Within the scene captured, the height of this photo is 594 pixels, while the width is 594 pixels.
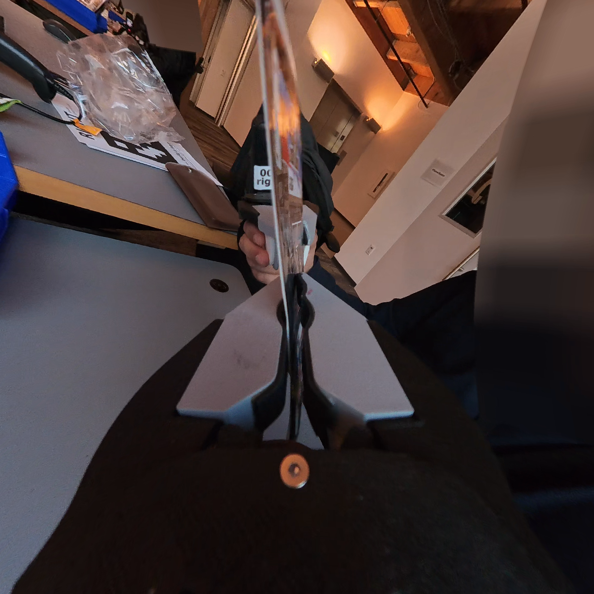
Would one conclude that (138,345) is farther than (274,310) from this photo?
Yes

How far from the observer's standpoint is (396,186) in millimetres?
2870

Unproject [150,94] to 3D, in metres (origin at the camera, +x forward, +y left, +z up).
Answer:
(0.564, 0.332, 0.458)

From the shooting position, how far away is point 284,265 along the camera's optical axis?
96mm

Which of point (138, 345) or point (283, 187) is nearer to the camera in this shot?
point (283, 187)

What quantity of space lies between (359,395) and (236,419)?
3.4 centimetres

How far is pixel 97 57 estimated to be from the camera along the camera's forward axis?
0.513 meters

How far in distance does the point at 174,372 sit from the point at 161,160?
631mm

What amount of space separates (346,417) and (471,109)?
131.64 inches

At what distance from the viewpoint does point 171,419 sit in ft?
0.206

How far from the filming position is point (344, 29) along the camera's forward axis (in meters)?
4.587

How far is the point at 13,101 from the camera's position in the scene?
33.2 centimetres

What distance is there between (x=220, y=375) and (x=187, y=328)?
295mm

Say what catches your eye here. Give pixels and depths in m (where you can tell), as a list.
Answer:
- printed white sheet [135,148]: 0.515 m
- grey table [80,321]: 0.267 m
- thin sticker sheet [282,135]: 0.082 m
- crumpled clear plastic bag [118,87]

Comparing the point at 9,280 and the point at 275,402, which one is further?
the point at 9,280

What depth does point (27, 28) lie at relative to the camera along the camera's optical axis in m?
0.727

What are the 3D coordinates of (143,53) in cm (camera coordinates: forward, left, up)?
(54.7, 33.8, 53.5)

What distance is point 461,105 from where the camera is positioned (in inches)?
95.56
